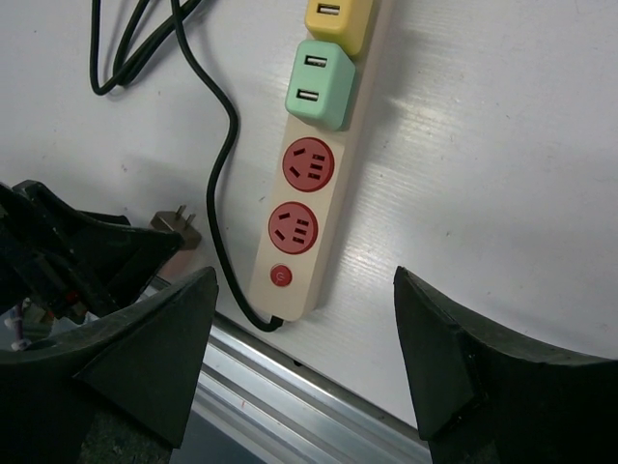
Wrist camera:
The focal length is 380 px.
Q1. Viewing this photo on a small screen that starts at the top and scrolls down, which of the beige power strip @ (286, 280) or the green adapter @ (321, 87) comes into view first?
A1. the green adapter

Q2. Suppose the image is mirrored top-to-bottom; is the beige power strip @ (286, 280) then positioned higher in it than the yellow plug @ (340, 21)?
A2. yes

